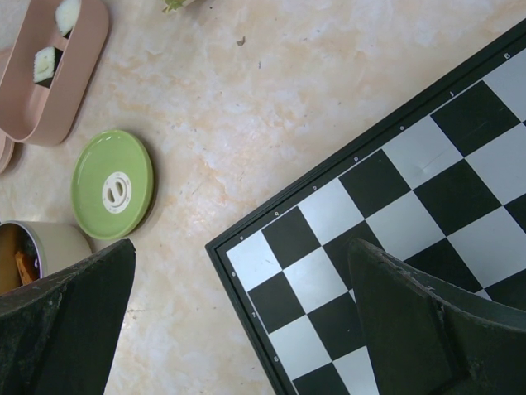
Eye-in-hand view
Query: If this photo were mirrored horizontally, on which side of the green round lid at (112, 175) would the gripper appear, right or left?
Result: Left.
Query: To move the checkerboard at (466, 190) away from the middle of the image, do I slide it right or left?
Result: Right.
